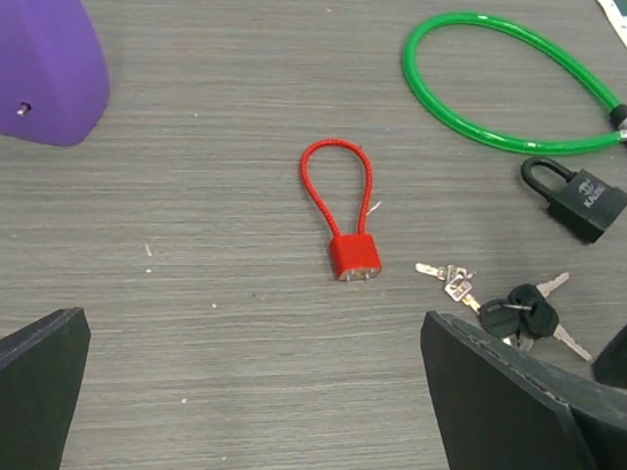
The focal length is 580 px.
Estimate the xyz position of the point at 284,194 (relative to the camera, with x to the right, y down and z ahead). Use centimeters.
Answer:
(-2.5, -3.3, 48.2)

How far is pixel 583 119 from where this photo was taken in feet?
1.970

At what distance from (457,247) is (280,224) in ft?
0.481

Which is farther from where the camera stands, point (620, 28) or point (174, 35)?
point (620, 28)

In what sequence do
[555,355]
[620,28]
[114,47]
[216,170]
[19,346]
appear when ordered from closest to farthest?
[19,346]
[555,355]
[216,170]
[114,47]
[620,28]

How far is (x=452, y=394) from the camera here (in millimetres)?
129

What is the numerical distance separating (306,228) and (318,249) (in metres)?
0.022

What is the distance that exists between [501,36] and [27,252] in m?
0.530

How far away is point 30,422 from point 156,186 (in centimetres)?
37.0

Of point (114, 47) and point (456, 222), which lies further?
point (114, 47)

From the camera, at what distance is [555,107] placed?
60.3cm

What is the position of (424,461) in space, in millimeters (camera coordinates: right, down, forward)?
(72, 150, 385)

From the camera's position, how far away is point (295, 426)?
381 mm

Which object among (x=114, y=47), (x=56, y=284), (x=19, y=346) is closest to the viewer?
(x=19, y=346)

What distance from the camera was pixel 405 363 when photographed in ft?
1.383

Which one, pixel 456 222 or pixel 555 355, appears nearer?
pixel 555 355

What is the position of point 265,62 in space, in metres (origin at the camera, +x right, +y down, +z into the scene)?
(-0.047, -0.167, 0.564)

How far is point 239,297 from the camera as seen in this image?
1.391 ft

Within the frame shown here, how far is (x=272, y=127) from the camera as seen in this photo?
1.707ft

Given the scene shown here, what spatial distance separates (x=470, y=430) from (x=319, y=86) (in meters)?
0.478

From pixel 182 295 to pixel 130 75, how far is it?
23.0 cm

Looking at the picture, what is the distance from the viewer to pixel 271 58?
569 mm

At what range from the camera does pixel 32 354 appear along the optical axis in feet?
0.358
